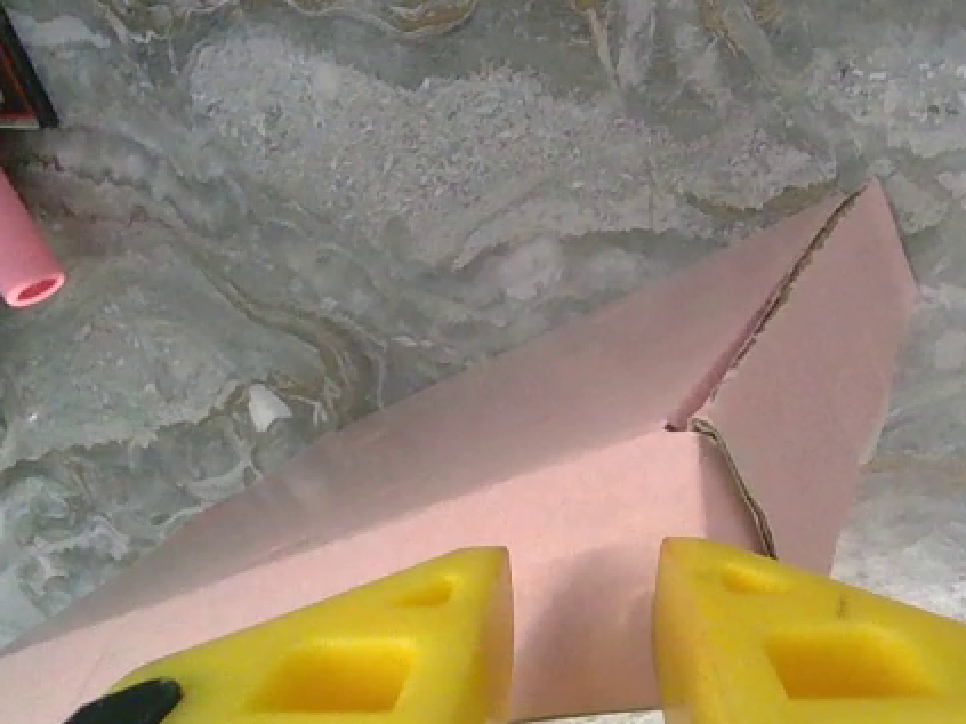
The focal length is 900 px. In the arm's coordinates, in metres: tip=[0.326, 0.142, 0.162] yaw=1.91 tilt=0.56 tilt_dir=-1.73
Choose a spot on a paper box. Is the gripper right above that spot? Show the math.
Paper box: pixel (713, 405)
Where the gripper would land: (698, 476)
Error right in the image ≈ -0.001 m
Error up in the image ≈ 0.008 m
Image right, in the arm's axes = (cos(yaw), sin(yaw)) = (cos(1.91), sin(1.91)) = (-0.333, 0.943)
Image up, in the arm's axes = (-sin(yaw), cos(yaw)) = (-0.943, -0.333)
Move = error right × image right + error up × image up = -0.001 × (-0.333, 0.943) + 0.008 × (-0.943, -0.333) = (-0.007, -0.004) m
New position = tip + move = (0.326, 0.142) + (-0.007, -0.004) = (0.319, 0.138) m
Length of the move = √((-0.007)² + (-0.004)²) = 0.008 m
Lined up (within 0.02 m)? 0.008 < 0.02, so yes
